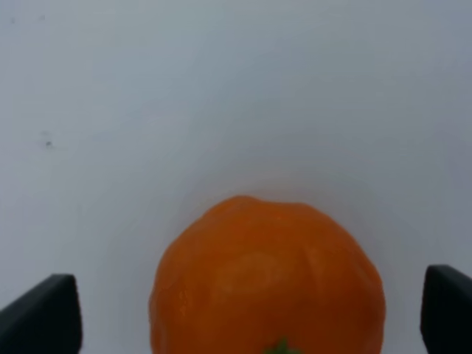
[request] Tell me whether the orange is above or below the gripper axis in the wrist view, and how far. A rough figure will do. Reply in plain English.
[reply] Measured in the wrist cam image, the orange's vertical distance from the end effector's aim line is 3 mm up.
[request] What lateral correction lines the TCP up with the orange? A rough figure will do. Reply in plain English.
[reply] Compared with the fingertips, the orange sits off to the side by 5 mm right.
[request] What depth does the camera see the orange at? A rough figure will do. Reply in plain English.
[reply] Along the camera's viewing axis, the orange is 122 mm out.
